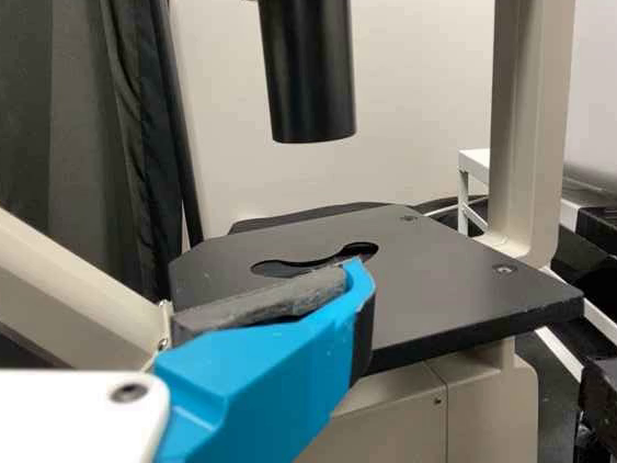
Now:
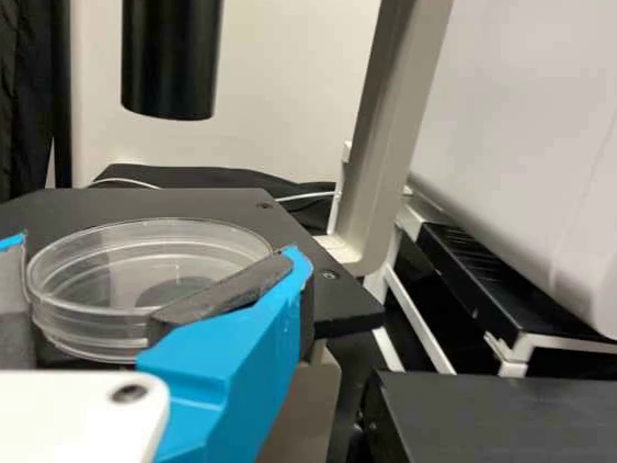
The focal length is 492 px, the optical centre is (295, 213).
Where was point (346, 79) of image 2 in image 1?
[446, 91]
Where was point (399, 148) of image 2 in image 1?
[549, 126]
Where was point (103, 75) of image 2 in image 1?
[217, 143]
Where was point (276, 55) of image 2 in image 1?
[370, 85]
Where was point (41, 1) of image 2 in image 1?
[155, 91]
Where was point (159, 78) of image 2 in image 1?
[303, 108]
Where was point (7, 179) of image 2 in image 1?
[150, 252]
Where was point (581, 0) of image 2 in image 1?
out of view
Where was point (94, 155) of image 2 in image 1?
[220, 217]
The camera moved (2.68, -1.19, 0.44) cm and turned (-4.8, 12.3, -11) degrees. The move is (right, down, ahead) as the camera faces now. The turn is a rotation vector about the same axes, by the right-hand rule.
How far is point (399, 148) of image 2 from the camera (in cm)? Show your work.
In image 1: (549, 126)
Lens distortion: small
Corrected for the turn = (549, 126) rotated by (4.8, -12.3, 11) degrees = (444, 129)
Parallax in x = 444 - 399 = 45 px
Pixels from centre = 444 - 295 = 149 px
Depth = (focal length * move right - pixels from centre * move ahead) / parallax = (492 * 2.68 - 149 * 0.44) / 45 = (1318.56 - 65.56) / 45 = 1253 / 45 = 27.8 cm
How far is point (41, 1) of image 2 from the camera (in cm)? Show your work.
In image 1: (155, 91)
Lens distortion: small
Corrected for the turn = (155, 91) rotated by (4.8, -12.3, 11) degrees = (60, -5)
Parallax in x = 60 - 41 = 19 px
Pixels from centre = 60 - 295 = -235 px
Depth = (focal length * move right - pixels from centre * move ahead) / parallax = (492 * 2.68 - (-235) * 0.44) / 19 = (1318.56 - (-103.4)) / 19 = 1421.96 / 19 = 74.8 cm
